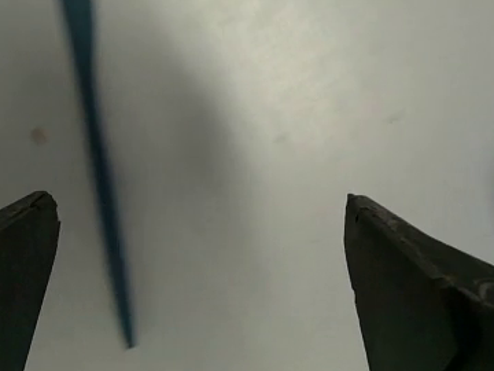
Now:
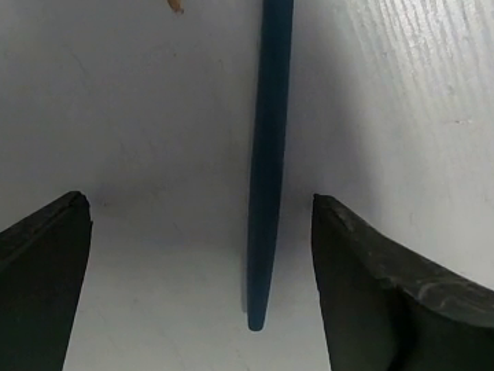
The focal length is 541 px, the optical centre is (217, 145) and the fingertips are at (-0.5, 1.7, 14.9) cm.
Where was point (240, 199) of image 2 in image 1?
[97, 259]
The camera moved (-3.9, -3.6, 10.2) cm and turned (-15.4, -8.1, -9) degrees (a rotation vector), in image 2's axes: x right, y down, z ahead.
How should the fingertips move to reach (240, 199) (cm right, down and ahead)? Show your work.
Same point in image 1: (97, 259)
Lens distortion: small
Without the rotation = (97, 259) rotated by (15.4, 8.1, 9) degrees = (172, 98)
Disparity in y = 98 - 199 = -101 px
Pixels from centre = 98 - 145 = -47 px
Depth = (focal length * move down - pixels from centre * move ahead) / disparity = (541 * (-3.6) - (-47) * 10.2) / (-101) = (-1947.6 - (-479.4)) / (-101) = -1468.2 / (-101) = 14.5 cm
Right of the camera = (x - centre x) * depth / focal length = (240 - 217) * 14.5 / 541 = 0.6 cm
Down from the camera = (y - centre y) * depth / focal length = (199 - 145) * 14.5 / 541 = 1.4 cm
From the fingertips = (right, down, depth) - fingertips = (0.6, 1.4, 14.5) - (-0.5, 1.7, 14.9) = (1.1, -0.3, -0.4) cm
Between the fingers? yes
